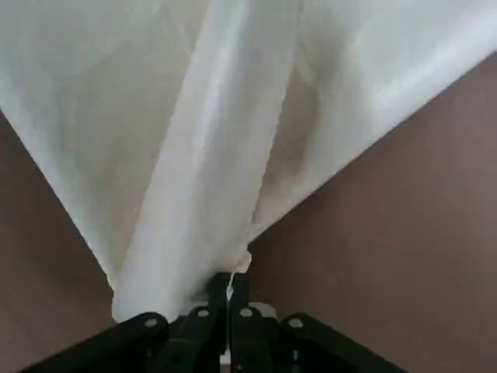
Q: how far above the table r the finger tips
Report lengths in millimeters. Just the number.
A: 84
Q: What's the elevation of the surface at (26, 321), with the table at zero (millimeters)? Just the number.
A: 0
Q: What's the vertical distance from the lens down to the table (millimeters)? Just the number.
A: 224
